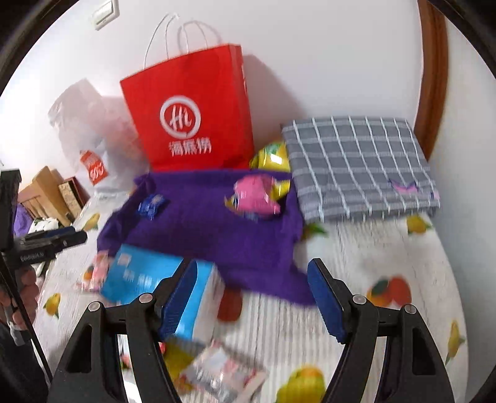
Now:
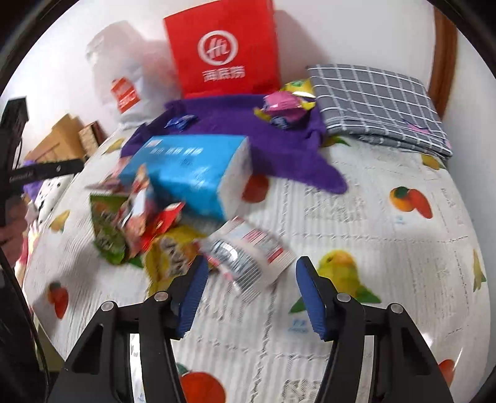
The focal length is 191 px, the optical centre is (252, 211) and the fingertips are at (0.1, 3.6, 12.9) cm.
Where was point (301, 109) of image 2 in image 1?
[274, 202]
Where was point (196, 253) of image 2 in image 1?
[184, 383]
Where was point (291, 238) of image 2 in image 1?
[264, 358]
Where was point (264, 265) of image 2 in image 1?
[240, 390]
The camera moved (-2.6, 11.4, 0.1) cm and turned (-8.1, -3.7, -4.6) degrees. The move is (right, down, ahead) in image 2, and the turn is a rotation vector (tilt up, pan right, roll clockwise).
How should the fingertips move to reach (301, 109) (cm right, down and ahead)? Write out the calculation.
Match in image 1: (274, 202)
Lens distortion: too large to triangulate
Depth ≈ 25.1 cm
Right of the camera ≈ 7.4 cm
Down from the camera ≈ -15.2 cm
Offset = (right, down, depth) - fingertips = (7.4, -15.2, 25.1) - (0.1, 3.6, 12.9) = (7.3, -18.8, 12.2) cm
If I closed now, would that point be between the fingertips? no
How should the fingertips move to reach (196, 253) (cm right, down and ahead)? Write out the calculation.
Match in image 1: (184, 383)
Lens distortion: too large to triangulate
Depth ≈ 15.3 cm
Right of the camera ≈ -4.7 cm
Down from the camera ≈ 3.6 cm
Offset = (right, down, depth) - fingertips = (-4.7, 3.6, 15.3) - (0.1, 3.6, 12.9) = (-4.8, 0.0, 2.4) cm
If I closed now, would that point be between the fingertips? no
